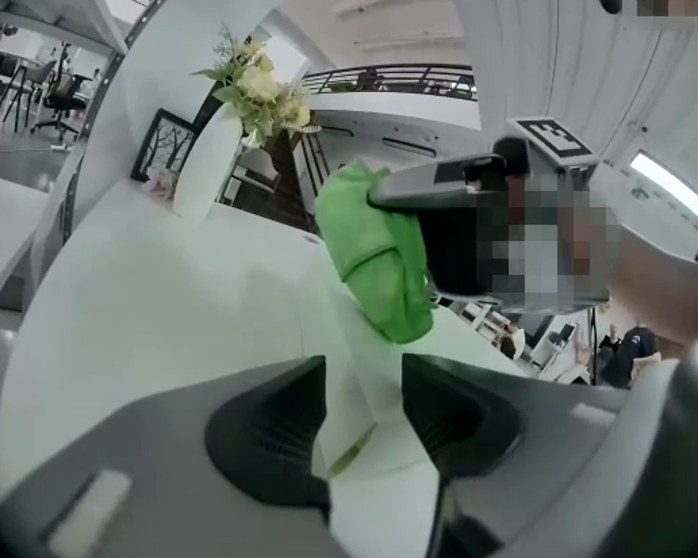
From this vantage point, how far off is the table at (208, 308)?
0.170 metres.
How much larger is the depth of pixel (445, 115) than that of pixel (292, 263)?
1.671 metres.
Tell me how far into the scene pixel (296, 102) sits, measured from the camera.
0.288 metres.
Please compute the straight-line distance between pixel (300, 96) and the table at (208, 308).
0.372 metres.
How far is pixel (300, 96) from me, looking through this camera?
0.283 metres.
